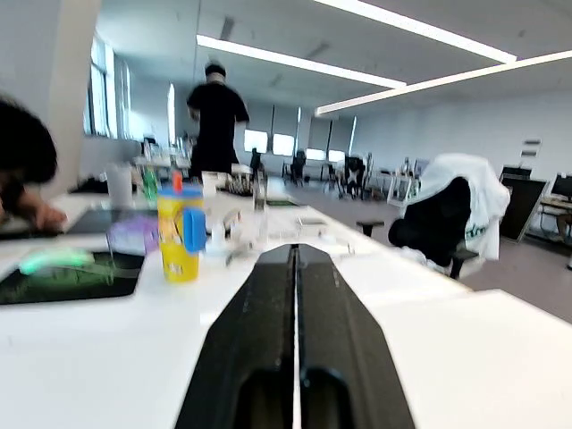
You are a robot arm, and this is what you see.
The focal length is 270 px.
Prompt: Along its longest axis, how long is the yellow bottle? (in millimeters)
Response: I'd say 201 mm.

Prompt: Need depth of the yellow bottle from the camera. (in millimeters)
Response: Estimated at 519 mm.

